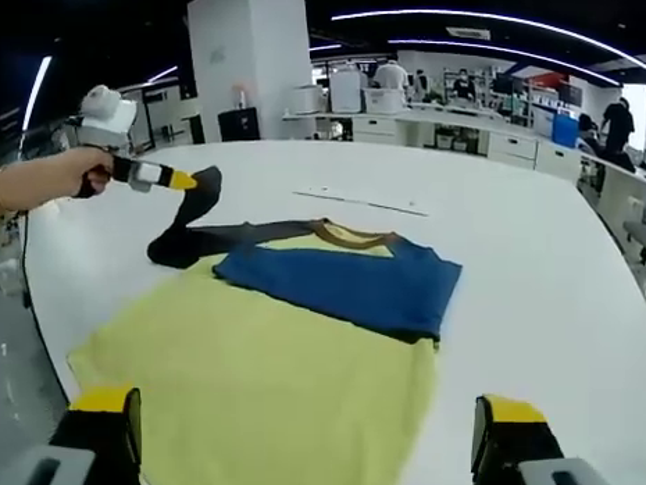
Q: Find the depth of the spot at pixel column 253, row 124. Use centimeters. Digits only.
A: 269.2
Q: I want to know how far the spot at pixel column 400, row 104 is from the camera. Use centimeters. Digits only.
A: 241.0
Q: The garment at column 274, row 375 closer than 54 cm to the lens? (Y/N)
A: Y.
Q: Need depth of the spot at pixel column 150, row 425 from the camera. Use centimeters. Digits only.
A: 18.5
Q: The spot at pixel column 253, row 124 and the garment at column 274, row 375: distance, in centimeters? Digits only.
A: 284.6
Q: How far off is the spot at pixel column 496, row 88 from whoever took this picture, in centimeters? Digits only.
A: 452.6
